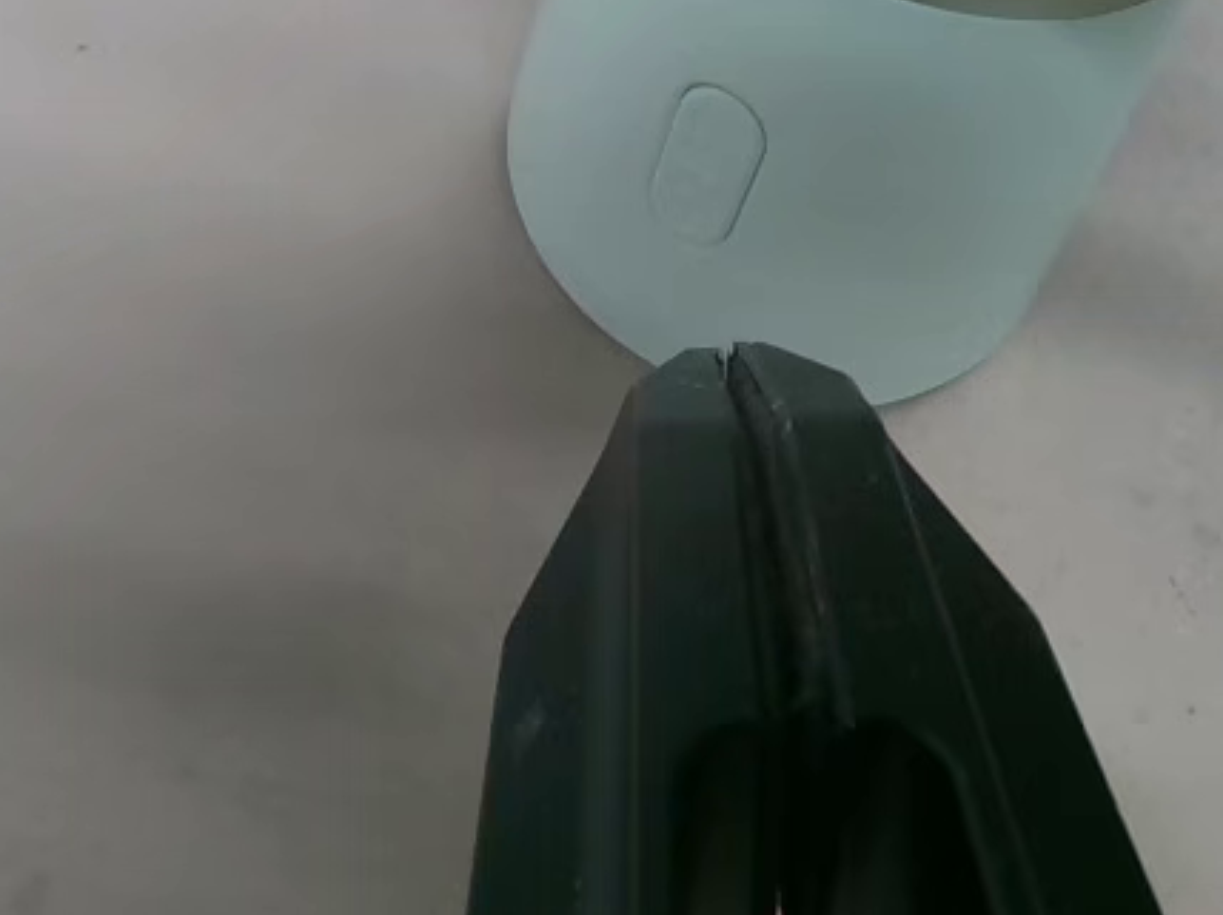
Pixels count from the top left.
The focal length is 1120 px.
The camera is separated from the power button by 120 millimetres.
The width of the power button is 10 millimetres.
